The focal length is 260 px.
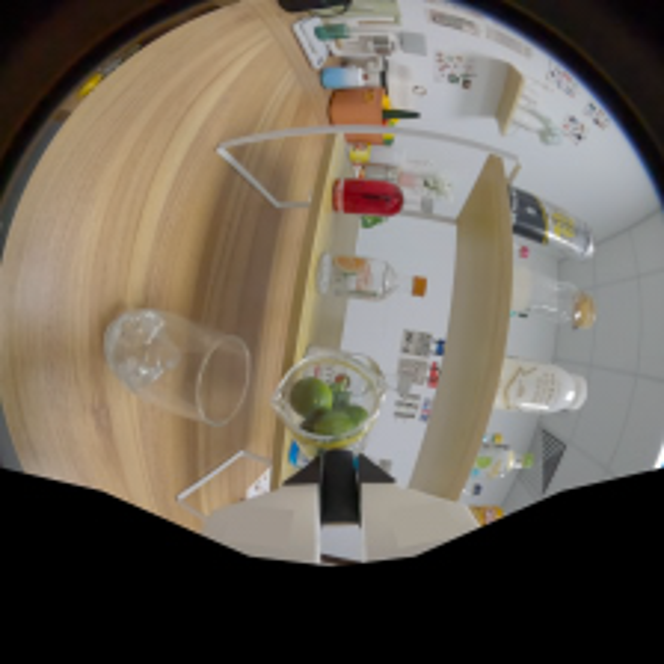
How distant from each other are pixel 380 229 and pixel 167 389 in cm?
211.5

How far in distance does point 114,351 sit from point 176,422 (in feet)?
0.531

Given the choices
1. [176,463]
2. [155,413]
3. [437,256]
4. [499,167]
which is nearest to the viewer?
[499,167]

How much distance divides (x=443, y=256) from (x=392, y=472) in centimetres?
187.4

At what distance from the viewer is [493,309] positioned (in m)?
0.190

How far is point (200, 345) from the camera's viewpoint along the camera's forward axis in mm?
138

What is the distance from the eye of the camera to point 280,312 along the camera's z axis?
542 mm

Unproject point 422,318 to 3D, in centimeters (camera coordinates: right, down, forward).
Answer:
(70.1, -11.8, 193.0)

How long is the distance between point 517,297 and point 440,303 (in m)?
1.851

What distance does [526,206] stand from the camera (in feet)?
0.573

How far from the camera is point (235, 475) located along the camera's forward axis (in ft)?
1.429

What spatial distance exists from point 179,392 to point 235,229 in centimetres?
27.9

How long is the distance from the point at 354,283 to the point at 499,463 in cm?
22.8

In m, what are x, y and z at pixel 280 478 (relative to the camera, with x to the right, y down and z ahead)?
(-0.050, 0.140, 0.218)

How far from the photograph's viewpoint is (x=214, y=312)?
1.080ft

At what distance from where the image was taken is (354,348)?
204.2 cm

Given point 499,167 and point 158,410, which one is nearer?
point 499,167

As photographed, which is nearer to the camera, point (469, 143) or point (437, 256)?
point (469, 143)

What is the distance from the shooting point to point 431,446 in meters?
0.305

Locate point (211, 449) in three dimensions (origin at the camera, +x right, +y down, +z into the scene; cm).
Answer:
(-19.3, 18.5, 35.4)

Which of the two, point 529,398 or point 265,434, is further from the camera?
point 265,434

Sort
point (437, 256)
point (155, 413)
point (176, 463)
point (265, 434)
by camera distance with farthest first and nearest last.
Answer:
1. point (437, 256)
2. point (265, 434)
3. point (176, 463)
4. point (155, 413)

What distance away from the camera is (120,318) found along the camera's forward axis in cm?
15.7
